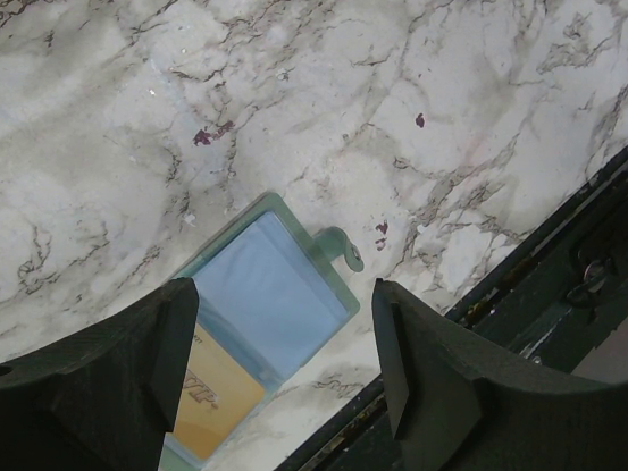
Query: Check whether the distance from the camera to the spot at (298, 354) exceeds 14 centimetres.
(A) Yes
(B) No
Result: A
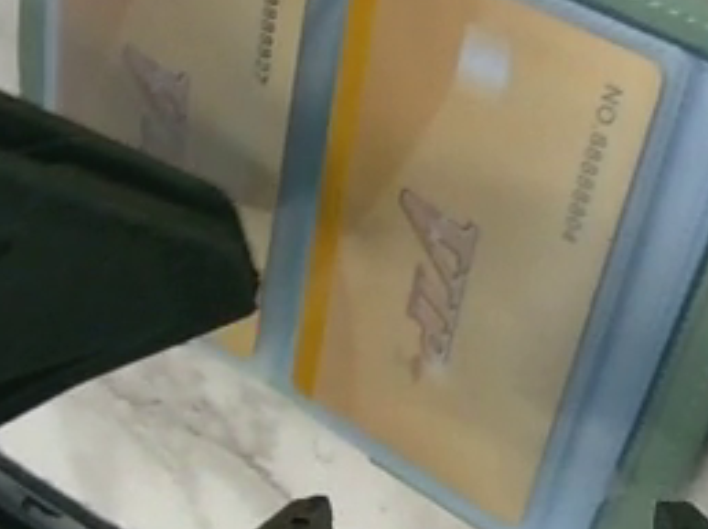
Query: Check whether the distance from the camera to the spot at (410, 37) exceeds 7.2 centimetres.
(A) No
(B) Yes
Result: B
